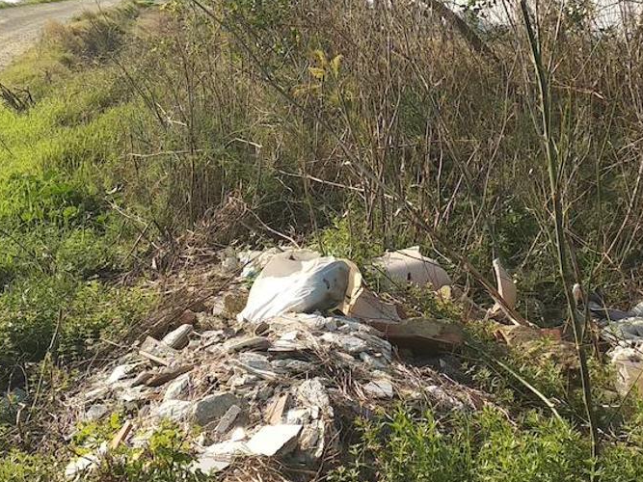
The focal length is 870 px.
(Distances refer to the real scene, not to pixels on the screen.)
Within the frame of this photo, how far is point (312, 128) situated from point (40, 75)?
8418mm

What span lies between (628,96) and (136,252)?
305 cm

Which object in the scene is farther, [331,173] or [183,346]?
[331,173]

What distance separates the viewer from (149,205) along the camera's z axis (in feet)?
19.6

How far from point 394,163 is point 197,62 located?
8.23 feet

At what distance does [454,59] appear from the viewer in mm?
5375

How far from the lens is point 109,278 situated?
524 centimetres

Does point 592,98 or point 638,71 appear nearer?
point 638,71

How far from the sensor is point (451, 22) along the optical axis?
17.6 feet

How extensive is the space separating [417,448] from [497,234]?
224 cm

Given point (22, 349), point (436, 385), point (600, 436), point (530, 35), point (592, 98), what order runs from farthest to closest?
point (592, 98) > point (22, 349) > point (436, 385) > point (600, 436) > point (530, 35)

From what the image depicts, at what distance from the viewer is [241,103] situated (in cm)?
653

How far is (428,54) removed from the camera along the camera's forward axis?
5134 mm

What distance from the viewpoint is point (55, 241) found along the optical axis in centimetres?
554

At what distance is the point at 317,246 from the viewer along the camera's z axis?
190 inches

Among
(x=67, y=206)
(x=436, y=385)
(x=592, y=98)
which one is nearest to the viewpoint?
(x=436, y=385)

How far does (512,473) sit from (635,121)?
7.03ft

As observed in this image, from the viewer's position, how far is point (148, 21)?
16056 mm

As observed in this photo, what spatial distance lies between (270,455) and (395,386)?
60 cm

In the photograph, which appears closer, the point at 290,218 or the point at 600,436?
the point at 600,436

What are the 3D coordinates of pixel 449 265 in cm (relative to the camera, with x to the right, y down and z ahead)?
(66, 12, 449)

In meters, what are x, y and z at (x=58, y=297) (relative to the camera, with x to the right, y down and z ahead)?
(-1.35, 0.29, 4.54)

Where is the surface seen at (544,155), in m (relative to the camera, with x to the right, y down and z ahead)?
(1.26, -0.48, 4.88)
